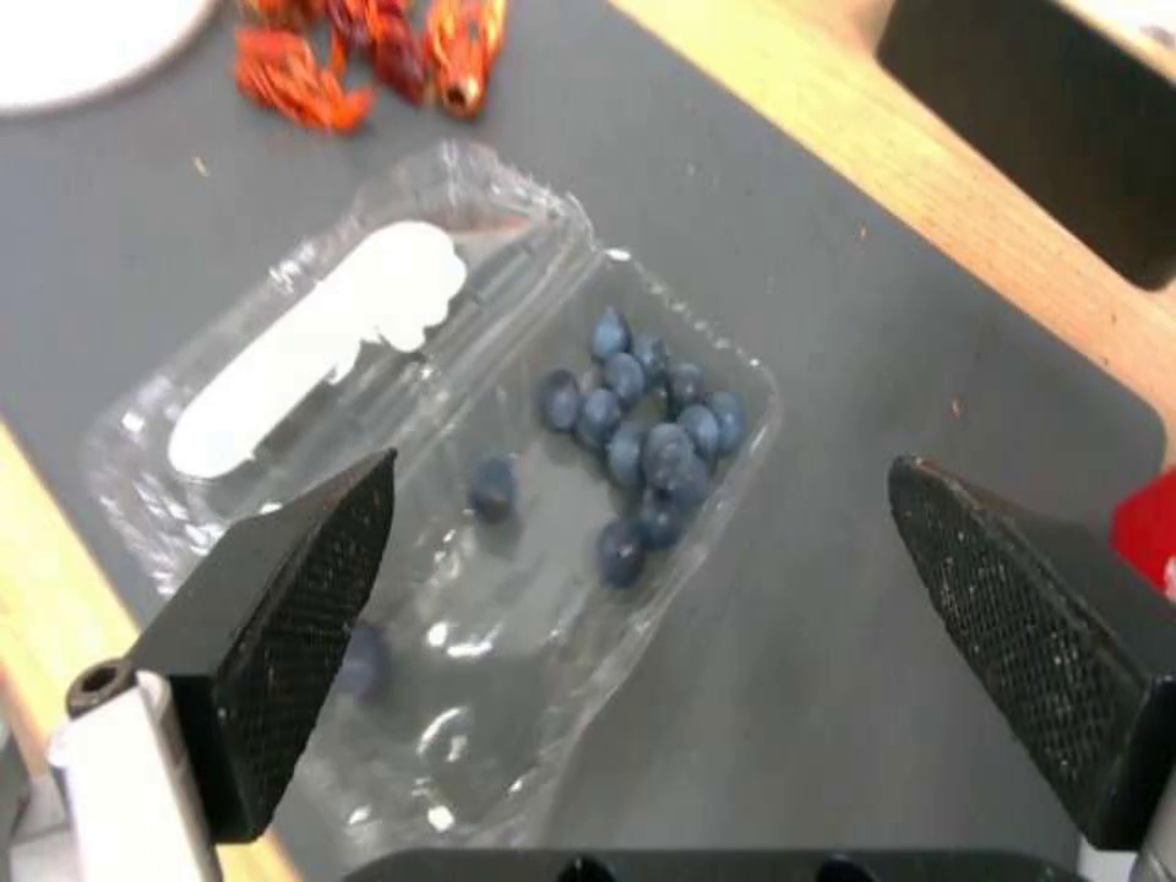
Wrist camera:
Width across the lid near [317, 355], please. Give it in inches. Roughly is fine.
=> 4 inches.
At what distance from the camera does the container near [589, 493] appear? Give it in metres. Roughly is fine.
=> 0.25 metres.
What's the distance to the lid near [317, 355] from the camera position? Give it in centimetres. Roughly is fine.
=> 23 centimetres.
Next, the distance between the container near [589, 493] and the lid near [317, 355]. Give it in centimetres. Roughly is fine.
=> 12 centimetres.
